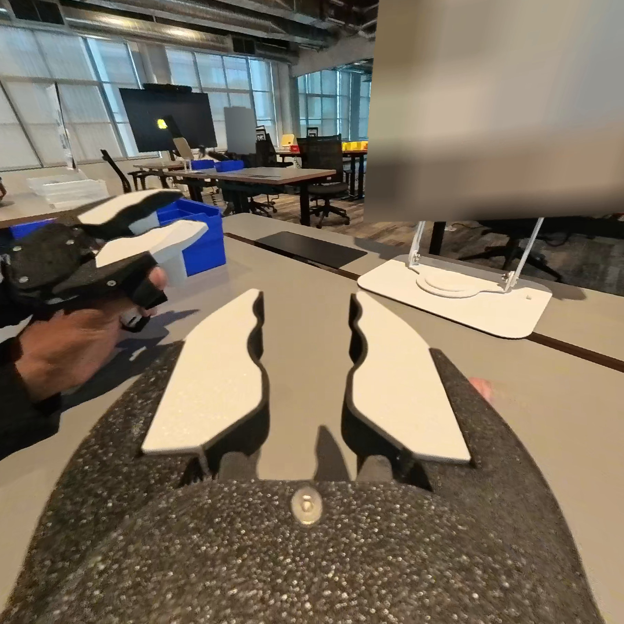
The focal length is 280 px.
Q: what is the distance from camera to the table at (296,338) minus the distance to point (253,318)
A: Approx. 222 millimeters
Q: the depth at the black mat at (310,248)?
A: Approx. 577 millimeters
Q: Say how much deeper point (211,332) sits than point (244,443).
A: Approx. 22 millimeters
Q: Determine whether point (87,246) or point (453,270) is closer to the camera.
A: Point (87,246)
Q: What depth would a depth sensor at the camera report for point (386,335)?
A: Approx. 95 millimeters
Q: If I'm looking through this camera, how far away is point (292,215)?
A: Approx. 4107 millimeters
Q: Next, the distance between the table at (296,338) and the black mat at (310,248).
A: Approx. 301 millimeters
